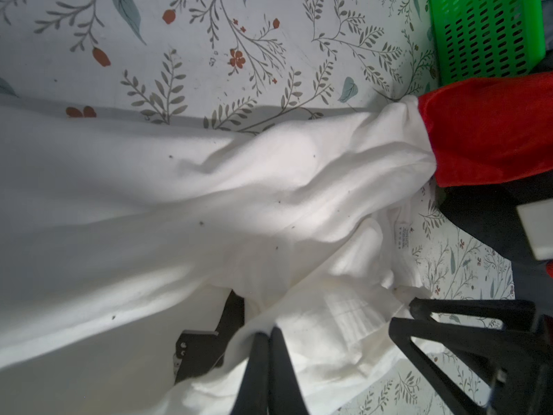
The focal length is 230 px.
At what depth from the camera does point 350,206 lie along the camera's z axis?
19.8 centimetres

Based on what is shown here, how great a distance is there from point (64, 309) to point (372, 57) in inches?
12.48

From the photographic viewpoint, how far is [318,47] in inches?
8.44

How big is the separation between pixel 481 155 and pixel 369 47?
15.3 centimetres

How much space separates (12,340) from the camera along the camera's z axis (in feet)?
0.33

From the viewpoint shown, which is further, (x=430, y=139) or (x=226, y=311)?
(x=430, y=139)

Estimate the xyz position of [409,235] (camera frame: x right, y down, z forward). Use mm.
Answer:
(155, 31, 280)

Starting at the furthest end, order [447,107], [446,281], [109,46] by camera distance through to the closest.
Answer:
[446,281] → [447,107] → [109,46]

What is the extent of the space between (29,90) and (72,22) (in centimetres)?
4.2

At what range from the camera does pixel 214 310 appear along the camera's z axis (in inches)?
6.14

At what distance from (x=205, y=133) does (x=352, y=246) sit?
0.14 m

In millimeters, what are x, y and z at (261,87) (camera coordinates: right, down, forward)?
(-12, -87, 182)

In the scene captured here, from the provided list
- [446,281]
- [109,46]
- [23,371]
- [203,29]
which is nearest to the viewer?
[23,371]

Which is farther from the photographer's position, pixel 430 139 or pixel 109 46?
pixel 430 139

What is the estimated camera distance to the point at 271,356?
77 millimetres

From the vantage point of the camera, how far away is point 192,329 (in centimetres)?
14.8

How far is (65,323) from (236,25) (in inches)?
7.95

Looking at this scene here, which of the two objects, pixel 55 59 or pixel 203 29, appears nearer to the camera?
pixel 55 59

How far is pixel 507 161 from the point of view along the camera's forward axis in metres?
0.23

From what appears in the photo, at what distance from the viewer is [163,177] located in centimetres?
12.4

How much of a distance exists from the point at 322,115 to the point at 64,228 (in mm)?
200

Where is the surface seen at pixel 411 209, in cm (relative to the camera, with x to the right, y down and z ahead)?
(15.9, 0.3, 28.4)

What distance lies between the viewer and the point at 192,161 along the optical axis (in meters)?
0.13
